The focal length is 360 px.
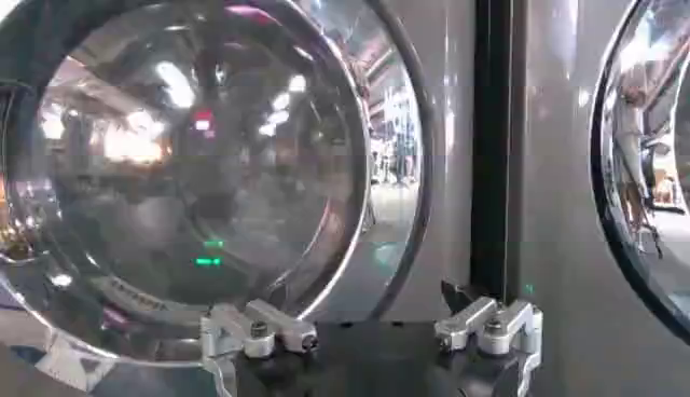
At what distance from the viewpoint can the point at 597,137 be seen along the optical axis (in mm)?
408

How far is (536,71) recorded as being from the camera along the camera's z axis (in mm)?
394

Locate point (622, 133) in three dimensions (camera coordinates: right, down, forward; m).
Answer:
(0.315, -0.083, 0.407)

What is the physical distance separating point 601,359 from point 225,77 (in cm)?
53.6

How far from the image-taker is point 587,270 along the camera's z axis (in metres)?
0.41

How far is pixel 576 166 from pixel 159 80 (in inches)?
18.81

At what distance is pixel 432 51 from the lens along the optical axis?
0.42 metres

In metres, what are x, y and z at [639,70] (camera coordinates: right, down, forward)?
(0.329, -0.153, 0.400)

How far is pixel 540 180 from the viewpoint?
15.98 inches

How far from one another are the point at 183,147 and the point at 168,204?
91mm

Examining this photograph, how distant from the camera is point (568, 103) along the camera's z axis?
0.40 m

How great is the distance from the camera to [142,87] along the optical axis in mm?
392

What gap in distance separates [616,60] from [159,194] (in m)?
0.56

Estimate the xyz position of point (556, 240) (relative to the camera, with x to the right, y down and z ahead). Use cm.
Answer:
(24.0, 4.0, 41.0)

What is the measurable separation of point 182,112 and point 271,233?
17.5 cm

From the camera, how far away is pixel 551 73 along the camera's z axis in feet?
1.30

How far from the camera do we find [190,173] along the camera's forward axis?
430 mm

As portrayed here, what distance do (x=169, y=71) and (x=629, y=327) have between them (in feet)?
1.96
